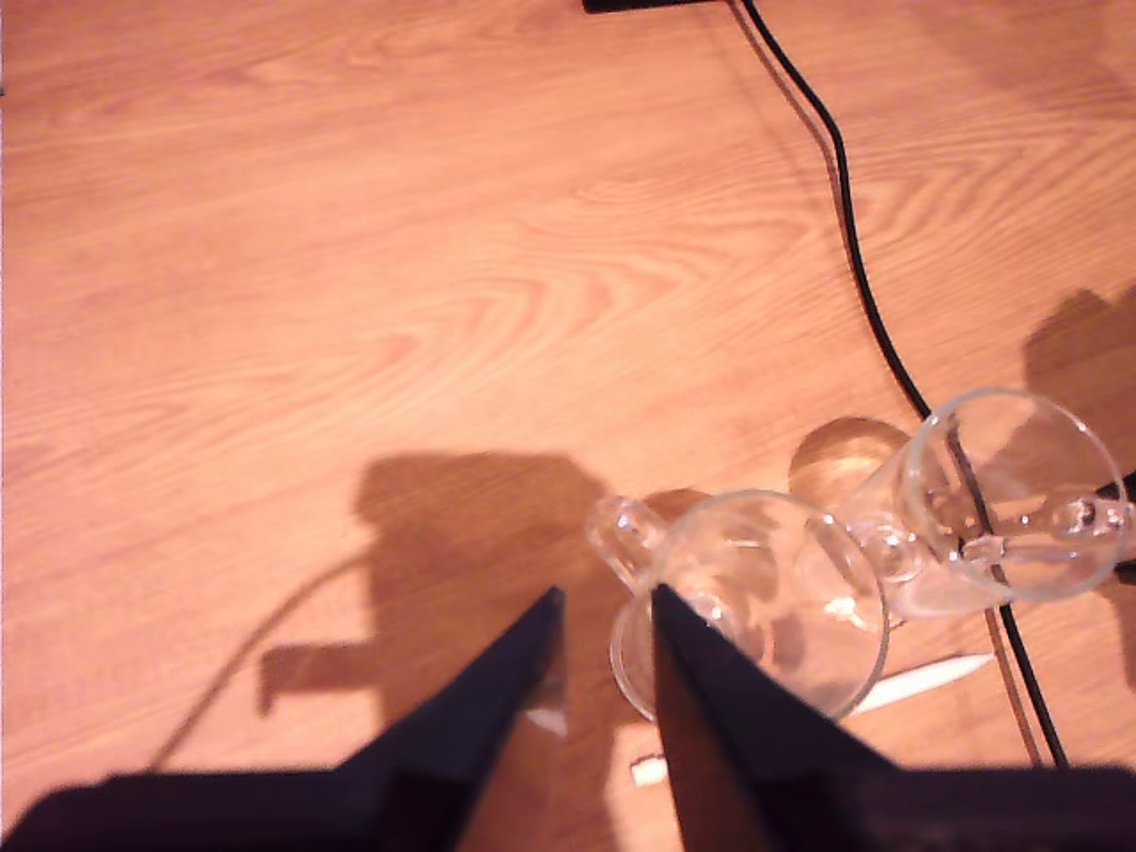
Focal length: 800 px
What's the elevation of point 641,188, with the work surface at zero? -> around 0 millimeters
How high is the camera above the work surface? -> around 314 millimeters
